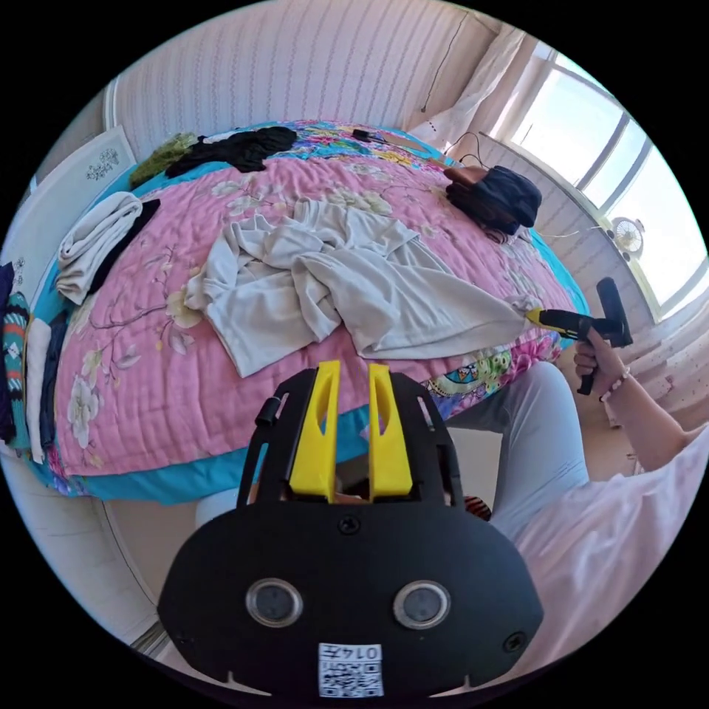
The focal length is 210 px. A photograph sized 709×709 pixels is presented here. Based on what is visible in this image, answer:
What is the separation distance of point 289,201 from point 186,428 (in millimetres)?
532

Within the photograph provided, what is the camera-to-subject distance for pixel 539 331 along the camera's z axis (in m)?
0.427

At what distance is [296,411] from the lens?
85 millimetres

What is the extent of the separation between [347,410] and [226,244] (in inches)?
13.42

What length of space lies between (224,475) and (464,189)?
0.976 meters

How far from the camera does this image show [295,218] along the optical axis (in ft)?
1.258

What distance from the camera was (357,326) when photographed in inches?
11.39

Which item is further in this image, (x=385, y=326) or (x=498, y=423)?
(x=498, y=423)

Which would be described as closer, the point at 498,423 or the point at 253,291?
the point at 253,291

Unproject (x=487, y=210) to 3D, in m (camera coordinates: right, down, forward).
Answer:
(0.426, -0.497, 0.503)

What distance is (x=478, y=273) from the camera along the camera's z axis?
42.3cm

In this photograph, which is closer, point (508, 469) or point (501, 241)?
point (508, 469)

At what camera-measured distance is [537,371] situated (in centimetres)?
41.5

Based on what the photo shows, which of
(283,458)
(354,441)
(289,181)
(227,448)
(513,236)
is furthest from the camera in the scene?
(513,236)

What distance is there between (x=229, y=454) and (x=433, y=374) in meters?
0.325

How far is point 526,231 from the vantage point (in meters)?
0.613

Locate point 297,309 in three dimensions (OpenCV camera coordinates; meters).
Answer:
(-0.086, -0.073, 0.279)

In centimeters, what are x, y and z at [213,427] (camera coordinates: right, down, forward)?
(-19.3, 8.9, 22.8)

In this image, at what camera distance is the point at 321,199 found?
434 mm

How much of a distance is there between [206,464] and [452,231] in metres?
0.737

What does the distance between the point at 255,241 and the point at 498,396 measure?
660 mm

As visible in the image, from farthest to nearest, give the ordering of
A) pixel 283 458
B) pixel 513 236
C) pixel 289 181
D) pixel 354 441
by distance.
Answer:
1. pixel 513 236
2. pixel 289 181
3. pixel 354 441
4. pixel 283 458

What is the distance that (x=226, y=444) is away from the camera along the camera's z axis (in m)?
0.231
